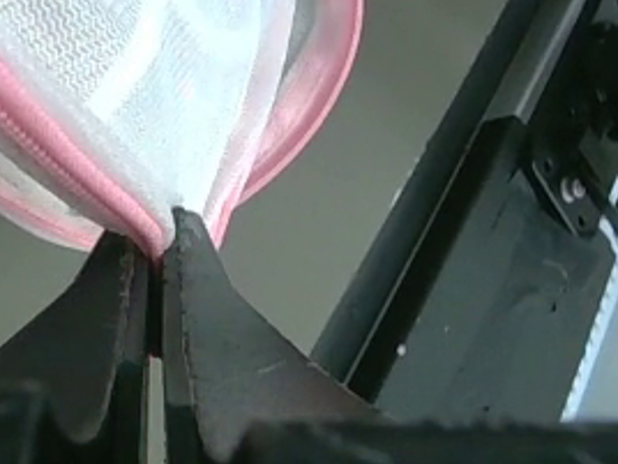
Work out how far the surface at (411, 225) is from the camera's viewpoint. Roughly is fine. Reply in plain English. Answer: About 432 mm from the camera.
How far is the surface at (146, 294) from where the picture was taken? Roughly is fine. Reply in plain English. Answer: 114 mm.
Compute the depth of the surface at (181, 234) in camera coordinates. Roughly is fine. Reply in plain English. Answer: Roughly 128 mm from the viewpoint.
Is the camera more than 200 mm away from the surface at (381, 354)? Answer: yes
Give me the depth of the surface at (570, 368). Roughly is fine. Reply in plain English. Answer: Approximately 499 mm.
